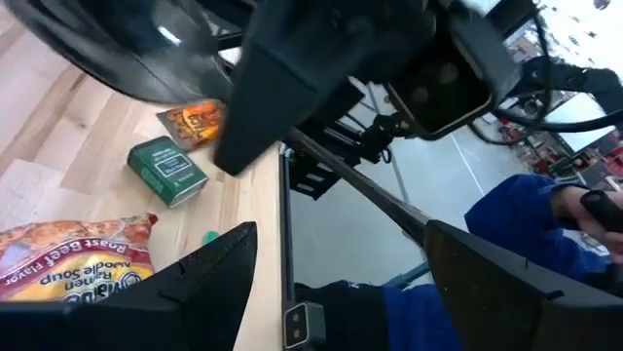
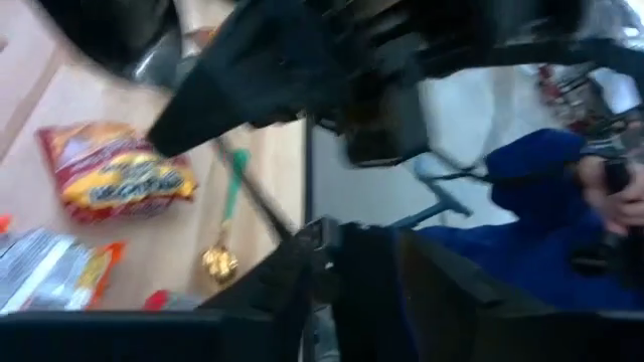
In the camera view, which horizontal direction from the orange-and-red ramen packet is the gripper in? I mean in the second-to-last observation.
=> right
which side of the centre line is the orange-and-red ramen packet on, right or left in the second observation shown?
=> left
